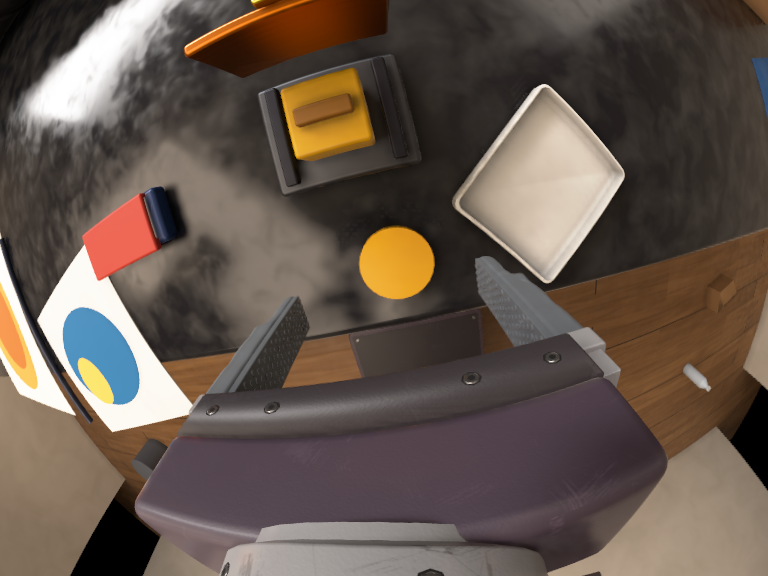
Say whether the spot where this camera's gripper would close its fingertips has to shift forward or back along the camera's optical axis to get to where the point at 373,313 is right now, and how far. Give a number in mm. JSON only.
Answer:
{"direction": "forward", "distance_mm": 98}

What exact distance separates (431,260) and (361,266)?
0.060m

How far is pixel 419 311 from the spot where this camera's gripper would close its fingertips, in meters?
0.102

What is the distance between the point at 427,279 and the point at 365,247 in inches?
2.38

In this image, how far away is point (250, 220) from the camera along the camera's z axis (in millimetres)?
252

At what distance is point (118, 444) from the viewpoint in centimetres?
164.0

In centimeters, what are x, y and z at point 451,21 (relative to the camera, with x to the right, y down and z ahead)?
(5.8, -22.7, 18.3)

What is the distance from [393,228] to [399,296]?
0.200ft

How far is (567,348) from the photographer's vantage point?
65 millimetres

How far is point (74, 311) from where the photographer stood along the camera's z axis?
0.292 m

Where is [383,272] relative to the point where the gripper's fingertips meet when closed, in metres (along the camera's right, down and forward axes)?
(-0.003, -0.018, 0.074)

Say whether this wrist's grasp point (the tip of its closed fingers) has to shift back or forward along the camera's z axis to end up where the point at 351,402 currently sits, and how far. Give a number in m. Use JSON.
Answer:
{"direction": "back", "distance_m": 0.118}

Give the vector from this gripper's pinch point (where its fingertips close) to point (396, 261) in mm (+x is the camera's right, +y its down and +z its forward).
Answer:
(8, -27, 70)

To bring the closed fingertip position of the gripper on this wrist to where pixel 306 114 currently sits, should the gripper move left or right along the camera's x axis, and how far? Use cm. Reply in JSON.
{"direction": "left", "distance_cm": 4.8}

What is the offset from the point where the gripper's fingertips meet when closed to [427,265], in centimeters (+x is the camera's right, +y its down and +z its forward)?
(3.4, -2.4, 7.1)

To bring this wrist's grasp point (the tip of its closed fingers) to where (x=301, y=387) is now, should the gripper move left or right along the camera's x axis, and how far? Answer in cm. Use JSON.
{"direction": "left", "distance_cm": 2.5}

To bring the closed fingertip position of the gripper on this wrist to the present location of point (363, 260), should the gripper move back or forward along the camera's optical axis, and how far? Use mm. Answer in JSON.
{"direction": "forward", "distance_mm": 71}

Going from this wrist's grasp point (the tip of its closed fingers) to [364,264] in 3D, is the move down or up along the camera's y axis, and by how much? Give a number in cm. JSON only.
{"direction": "up", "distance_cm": 2.4}

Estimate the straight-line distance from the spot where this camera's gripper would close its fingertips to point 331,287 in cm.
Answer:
10.3

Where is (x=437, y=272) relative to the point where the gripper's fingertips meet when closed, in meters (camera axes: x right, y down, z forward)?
(0.045, -0.018, 0.082)
